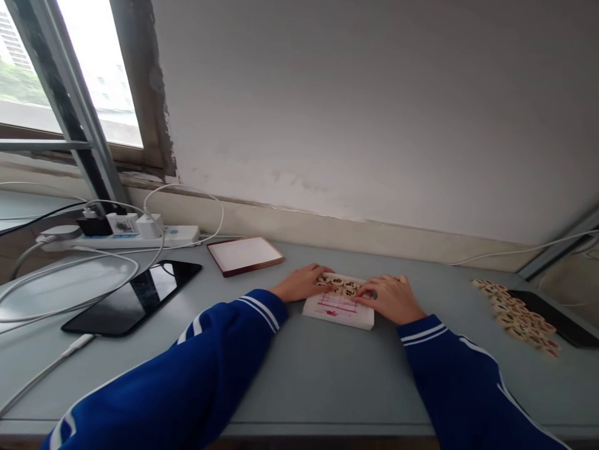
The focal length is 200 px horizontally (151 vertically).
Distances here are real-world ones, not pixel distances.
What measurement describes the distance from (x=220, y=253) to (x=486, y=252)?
721 mm

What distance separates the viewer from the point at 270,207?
48.9 centimetres

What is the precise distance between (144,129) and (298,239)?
1.406 feet

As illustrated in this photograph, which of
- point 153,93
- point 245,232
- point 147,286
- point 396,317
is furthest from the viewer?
point 147,286

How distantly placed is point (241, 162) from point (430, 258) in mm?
599

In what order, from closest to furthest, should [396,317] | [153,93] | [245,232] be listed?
[396,317], [153,93], [245,232]

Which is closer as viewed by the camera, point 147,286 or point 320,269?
point 320,269

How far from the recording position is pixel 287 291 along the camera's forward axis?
314 millimetres

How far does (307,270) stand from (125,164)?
486 millimetres

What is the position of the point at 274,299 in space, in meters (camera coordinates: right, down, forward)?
(-0.034, 0.145, 0.296)

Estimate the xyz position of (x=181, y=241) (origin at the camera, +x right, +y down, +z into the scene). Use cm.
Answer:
(-24.7, 4.6, 46.7)

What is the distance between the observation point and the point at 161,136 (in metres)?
0.436

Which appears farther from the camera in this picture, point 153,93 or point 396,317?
point 153,93

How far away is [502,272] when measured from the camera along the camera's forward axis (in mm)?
530

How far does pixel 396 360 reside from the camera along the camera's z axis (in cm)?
28.2

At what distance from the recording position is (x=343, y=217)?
486 millimetres

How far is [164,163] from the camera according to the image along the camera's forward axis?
46.7 centimetres

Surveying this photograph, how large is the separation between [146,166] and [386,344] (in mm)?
650

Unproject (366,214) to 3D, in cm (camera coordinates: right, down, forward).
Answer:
(17.0, -3.6, 47.5)

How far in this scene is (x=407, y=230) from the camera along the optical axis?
1.611 ft

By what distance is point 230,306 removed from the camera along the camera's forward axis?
10.79 inches

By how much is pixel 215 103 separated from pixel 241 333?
1.680 feet
